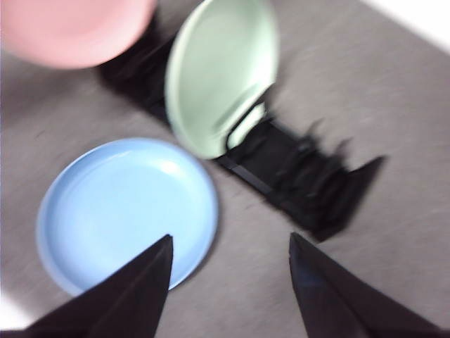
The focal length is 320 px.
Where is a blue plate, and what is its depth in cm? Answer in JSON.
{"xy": [131, 191], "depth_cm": 41.2}
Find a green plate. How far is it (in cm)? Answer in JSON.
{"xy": [222, 65], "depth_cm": 41.0}
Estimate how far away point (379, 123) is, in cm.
53.3
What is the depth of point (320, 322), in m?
0.090
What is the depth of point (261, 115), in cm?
47.2
